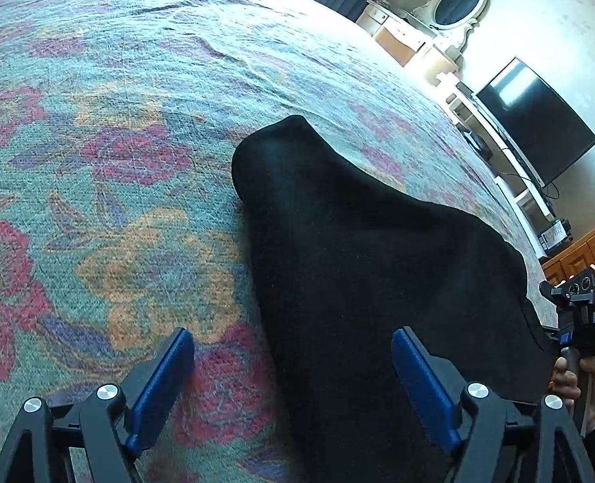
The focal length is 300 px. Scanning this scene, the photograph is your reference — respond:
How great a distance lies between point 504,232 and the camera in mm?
482

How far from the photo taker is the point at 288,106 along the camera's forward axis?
0.267 metres

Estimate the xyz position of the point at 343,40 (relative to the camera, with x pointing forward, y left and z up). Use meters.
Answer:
(0.681, -0.132, 0.564)

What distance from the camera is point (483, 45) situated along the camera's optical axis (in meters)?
1.638

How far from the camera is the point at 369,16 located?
2166 millimetres

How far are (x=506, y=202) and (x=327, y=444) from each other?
840 millimetres

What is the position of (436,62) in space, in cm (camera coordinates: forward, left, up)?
(176.2, -105.2, 136.1)

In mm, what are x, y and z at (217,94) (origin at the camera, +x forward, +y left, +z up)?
(219, 66, 124)

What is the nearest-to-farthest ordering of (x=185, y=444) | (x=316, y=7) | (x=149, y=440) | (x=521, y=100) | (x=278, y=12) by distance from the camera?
(x=149, y=440), (x=185, y=444), (x=278, y=12), (x=316, y=7), (x=521, y=100)

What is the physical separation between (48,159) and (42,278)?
0.070 metres

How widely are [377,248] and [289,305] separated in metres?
0.070

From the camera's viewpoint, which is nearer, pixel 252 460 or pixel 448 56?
pixel 252 460

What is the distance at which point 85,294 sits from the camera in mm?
96

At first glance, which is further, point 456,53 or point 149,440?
point 456,53

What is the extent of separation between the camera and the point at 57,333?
0.081 metres

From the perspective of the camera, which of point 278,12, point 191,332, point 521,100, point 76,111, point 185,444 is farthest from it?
point 521,100

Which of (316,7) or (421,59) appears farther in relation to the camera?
(421,59)

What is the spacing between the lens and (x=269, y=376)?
0.401 feet

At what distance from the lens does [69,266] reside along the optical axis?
9.7 centimetres

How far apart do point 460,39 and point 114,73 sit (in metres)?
2.714

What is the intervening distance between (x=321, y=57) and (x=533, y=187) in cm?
144.3

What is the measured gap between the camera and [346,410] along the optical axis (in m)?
0.107

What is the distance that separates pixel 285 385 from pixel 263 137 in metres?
0.123
